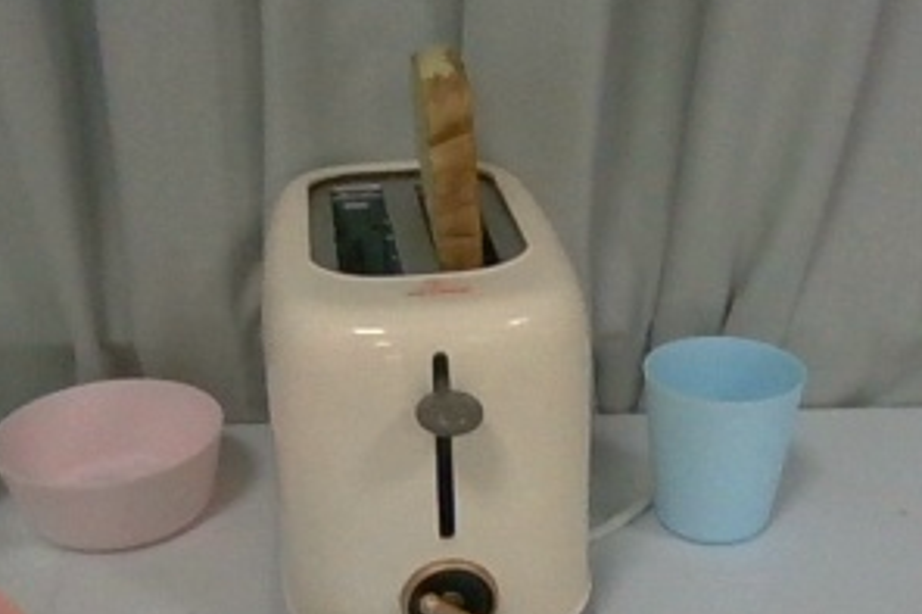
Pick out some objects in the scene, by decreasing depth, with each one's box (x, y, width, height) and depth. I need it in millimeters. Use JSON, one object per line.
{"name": "light blue cup", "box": [645, 337, 162, 205], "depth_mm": 569}
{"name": "bread slice", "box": [414, 47, 69, 224], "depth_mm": 506}

